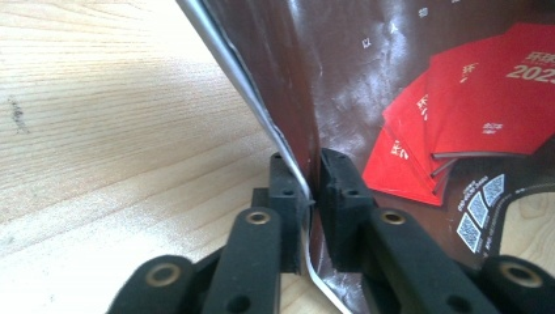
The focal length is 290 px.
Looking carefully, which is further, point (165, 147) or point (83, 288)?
point (165, 147)

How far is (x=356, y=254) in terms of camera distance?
77 millimetres

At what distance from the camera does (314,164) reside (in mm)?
100

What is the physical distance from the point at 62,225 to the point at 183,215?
0.041 meters

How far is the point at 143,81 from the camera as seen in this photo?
0.458ft

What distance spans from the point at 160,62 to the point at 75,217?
8.8 cm

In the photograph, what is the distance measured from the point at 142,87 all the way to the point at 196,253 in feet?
0.276

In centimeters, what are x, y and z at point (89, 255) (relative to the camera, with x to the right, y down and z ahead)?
(-6.5, 3.4, 9.7)

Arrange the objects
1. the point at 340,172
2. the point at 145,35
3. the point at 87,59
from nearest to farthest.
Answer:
1. the point at 340,172
2. the point at 87,59
3. the point at 145,35

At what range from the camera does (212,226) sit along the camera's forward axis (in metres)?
0.118

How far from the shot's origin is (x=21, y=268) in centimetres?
8.9

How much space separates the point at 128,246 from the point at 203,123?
0.065 m

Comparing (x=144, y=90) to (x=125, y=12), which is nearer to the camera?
(x=144, y=90)

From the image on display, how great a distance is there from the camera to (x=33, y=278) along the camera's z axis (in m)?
0.089

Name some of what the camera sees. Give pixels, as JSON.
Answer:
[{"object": "book", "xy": [394, 79]}]

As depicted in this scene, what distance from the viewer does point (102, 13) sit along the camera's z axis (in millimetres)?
151

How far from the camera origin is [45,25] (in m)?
0.135

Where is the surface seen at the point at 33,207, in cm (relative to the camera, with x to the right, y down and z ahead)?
(-8.5, 1.7, 9.8)
